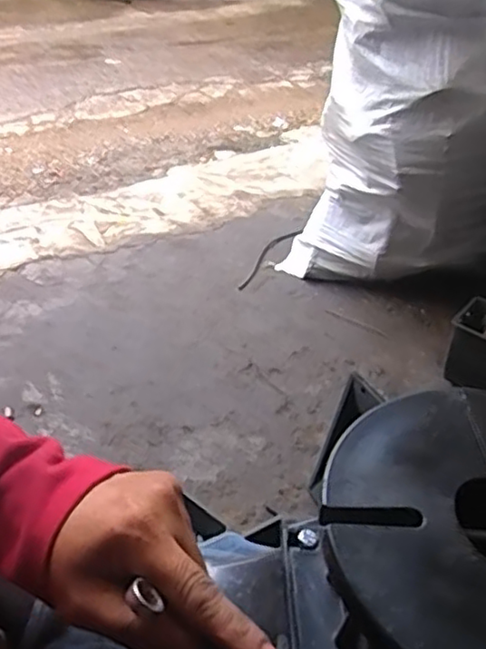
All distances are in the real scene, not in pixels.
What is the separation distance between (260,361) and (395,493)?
104.9 centimetres

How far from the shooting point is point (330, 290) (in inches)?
57.62

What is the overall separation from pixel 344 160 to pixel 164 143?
1.281 m

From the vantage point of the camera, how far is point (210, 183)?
1.976m

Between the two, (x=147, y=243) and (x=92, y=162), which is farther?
(x=92, y=162)

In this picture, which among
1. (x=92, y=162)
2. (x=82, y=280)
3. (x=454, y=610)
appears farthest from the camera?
(x=92, y=162)

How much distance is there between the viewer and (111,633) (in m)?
0.300

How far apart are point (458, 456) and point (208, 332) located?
3.610ft

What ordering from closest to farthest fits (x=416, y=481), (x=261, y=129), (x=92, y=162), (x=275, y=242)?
(x=416, y=481) → (x=275, y=242) → (x=92, y=162) → (x=261, y=129)

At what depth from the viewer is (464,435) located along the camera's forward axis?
23.3 cm

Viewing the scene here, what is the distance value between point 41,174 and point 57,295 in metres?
1.006

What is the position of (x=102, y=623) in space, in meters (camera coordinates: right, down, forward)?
(-0.064, 0.136, 0.300)

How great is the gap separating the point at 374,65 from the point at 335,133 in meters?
0.178

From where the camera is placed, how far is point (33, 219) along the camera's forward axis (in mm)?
1763

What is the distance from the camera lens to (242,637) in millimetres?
288

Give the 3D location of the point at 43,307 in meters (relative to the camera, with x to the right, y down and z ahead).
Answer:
(-0.426, -0.039, 1.346)

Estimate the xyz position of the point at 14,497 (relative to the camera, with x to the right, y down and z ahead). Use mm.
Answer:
(-117, 87, 329)

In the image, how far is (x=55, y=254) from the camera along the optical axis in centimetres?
153.1

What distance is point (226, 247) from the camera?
1.594 m

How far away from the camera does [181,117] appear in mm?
2803

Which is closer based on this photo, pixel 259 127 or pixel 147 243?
pixel 147 243

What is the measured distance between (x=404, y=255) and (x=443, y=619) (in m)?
1.238

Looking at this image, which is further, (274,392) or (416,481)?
(274,392)
